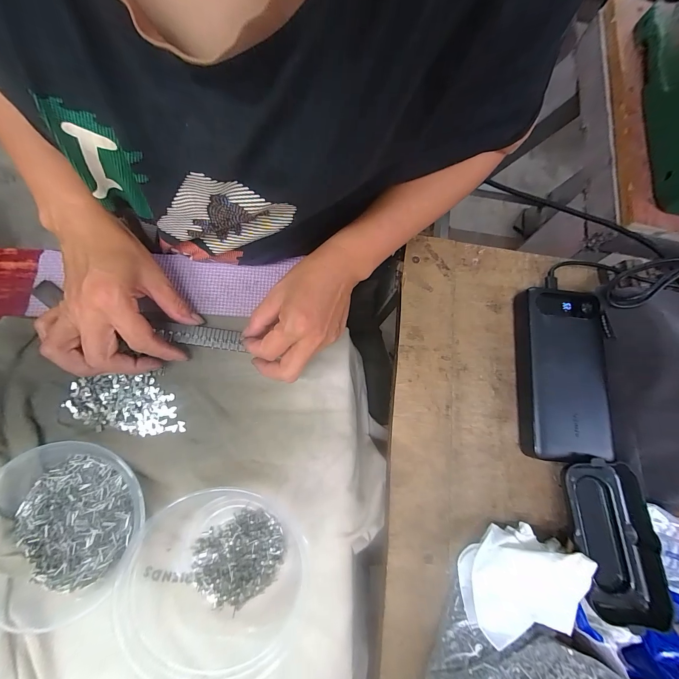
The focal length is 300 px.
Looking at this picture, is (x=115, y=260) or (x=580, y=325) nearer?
(x=115, y=260)

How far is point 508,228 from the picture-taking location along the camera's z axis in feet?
3.99

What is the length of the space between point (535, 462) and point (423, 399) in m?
0.12

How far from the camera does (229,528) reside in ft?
0.89

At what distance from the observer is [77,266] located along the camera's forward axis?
0.23 meters

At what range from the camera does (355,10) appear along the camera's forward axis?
0.13 metres

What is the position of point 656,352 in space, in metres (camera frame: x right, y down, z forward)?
(0.264, 0.011, 0.252)

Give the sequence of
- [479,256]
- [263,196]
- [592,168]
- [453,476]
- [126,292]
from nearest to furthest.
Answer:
[263,196] → [126,292] → [453,476] → [479,256] → [592,168]

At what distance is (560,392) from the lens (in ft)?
0.88

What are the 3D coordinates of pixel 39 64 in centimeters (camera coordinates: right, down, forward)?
(-15.2, -13.9, 15.3)

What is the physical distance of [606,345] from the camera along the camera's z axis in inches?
11.08

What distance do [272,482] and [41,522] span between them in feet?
0.59

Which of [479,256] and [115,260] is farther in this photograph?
[479,256]

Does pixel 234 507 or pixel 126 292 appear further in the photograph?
pixel 234 507

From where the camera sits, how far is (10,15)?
0.455 feet

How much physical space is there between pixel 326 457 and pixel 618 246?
52.8 cm

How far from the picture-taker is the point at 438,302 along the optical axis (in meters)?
0.30

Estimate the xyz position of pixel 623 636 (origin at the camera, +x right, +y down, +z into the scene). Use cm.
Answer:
(21.0, 22.0, 22.4)

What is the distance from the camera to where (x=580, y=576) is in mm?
216

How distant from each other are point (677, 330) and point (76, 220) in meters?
0.50

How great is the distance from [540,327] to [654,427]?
4.63 inches

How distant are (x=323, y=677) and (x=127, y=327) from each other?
334 millimetres

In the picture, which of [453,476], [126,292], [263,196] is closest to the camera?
[263,196]
